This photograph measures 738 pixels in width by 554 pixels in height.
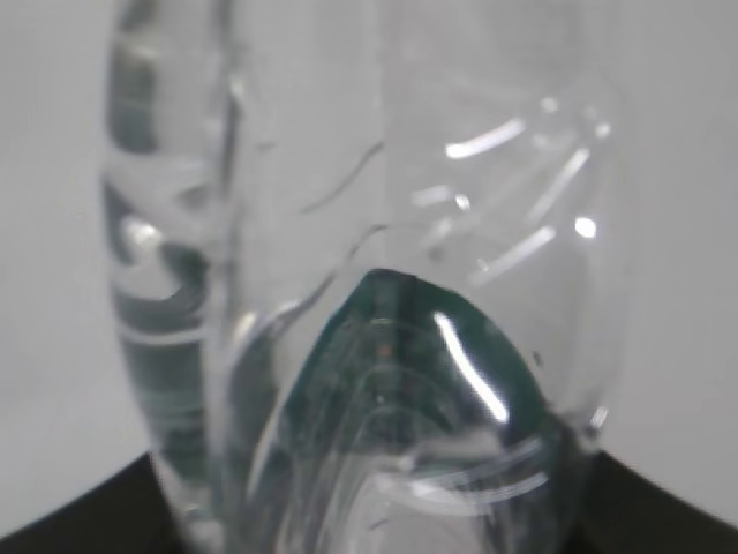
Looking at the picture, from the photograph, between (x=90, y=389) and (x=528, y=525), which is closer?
(x=528, y=525)

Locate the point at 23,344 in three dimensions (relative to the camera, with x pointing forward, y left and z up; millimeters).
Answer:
(277, 169, -43)

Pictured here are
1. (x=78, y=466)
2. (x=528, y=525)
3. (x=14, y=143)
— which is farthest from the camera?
(x=78, y=466)

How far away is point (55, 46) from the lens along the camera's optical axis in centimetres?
28.1

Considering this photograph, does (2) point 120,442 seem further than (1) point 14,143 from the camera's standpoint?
Yes

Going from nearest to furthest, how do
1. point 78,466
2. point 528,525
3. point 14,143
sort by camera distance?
point 528,525, point 14,143, point 78,466

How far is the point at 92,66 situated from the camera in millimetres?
309

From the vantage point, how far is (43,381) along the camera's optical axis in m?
0.29

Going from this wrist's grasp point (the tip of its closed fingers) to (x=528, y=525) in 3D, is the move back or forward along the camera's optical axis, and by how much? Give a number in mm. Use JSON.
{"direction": "back", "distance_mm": 42}

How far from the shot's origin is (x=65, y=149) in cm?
29.4

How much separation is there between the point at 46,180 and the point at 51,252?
0.119 feet

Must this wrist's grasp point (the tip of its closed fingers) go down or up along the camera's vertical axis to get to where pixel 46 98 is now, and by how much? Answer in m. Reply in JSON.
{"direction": "up", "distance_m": 0.102}

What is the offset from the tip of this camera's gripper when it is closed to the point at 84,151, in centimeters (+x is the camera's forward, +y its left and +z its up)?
(18.8, 15.4, 8.2)

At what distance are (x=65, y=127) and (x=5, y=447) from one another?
159mm

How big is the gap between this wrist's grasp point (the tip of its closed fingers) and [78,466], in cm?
28.1

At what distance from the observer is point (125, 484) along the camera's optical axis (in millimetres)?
73

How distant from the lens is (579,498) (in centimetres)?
7.0

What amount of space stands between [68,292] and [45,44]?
0.412ft

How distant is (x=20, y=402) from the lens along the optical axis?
0.912 feet

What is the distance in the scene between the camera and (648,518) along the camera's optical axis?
2.52 inches

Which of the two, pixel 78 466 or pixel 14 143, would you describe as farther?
pixel 78 466

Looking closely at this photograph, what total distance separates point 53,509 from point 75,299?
113mm

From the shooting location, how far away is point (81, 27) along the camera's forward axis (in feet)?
0.98

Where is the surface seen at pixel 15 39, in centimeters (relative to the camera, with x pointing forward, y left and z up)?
(25.6, 16.0, 9.7)

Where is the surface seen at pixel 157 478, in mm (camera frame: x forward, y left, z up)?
(76, 28, -29)

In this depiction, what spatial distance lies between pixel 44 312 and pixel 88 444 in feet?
0.30

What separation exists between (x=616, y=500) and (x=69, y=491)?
1.106 ft
